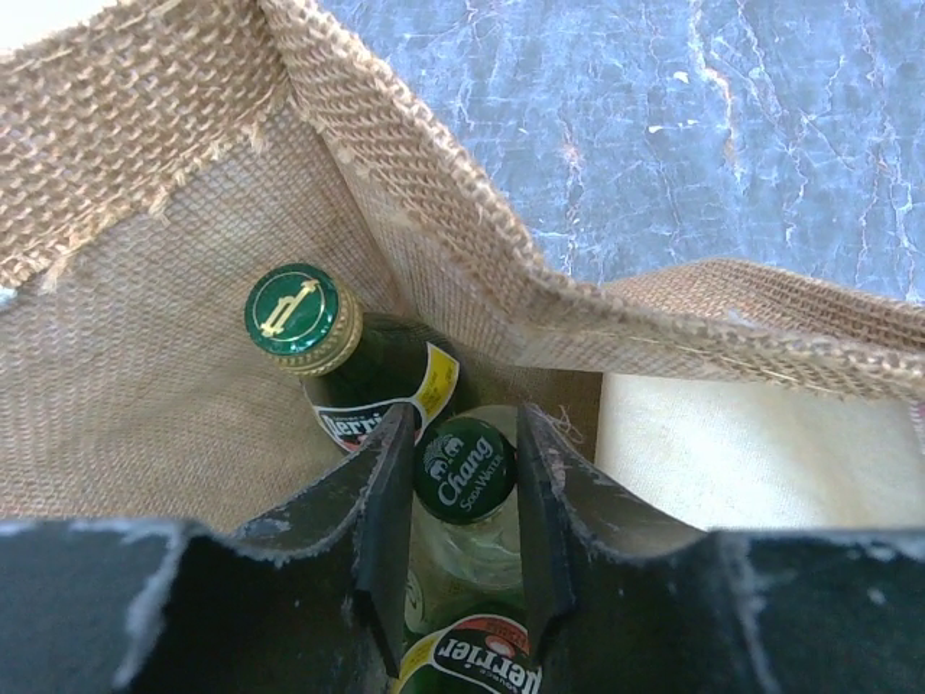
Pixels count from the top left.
<question>Suppose something hits the green cap at x=466, y=466 on the side next to the green Perrier bottle at x=307, y=321. Does the green cap at x=466, y=466 move right or left in the image?</question>
<answer>Right</answer>
<question>Suppose the frame were flipped horizontally; would the green cap at x=466, y=466 then be leftward of the green Perrier bottle at x=307, y=321?</question>
<answer>Yes</answer>
